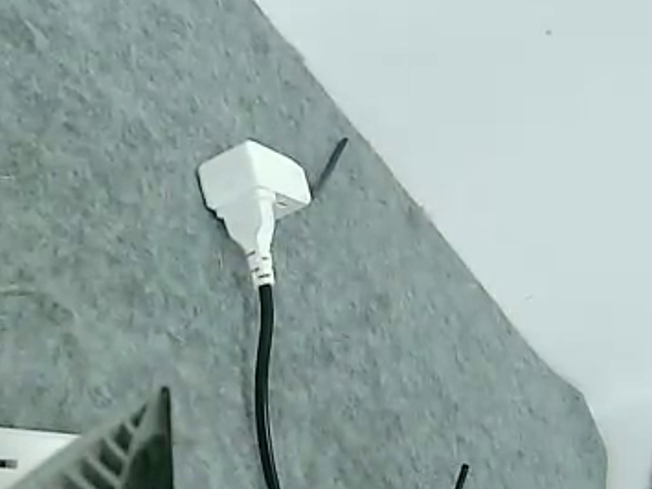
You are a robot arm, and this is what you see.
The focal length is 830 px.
camera to point x=274, y=403 longer than camera to point x=17, y=175?
yes
Let me check the distance from point x=8, y=98 to point x=173, y=133.
9.1 cm
Would you say point x=355, y=182 or point x=173, y=133 is farther from the camera?
point x=355, y=182
Estimate the distance between the camera and point x=638, y=451.
75.2 cm
Need depth of point x=489, y=219 from the camera.
60.1 cm
Let me know the depth of point x=8, y=98.
26.1 cm
What is the true 3D distance from point x=17, y=175 to point x=638, y=451?
65.5 cm
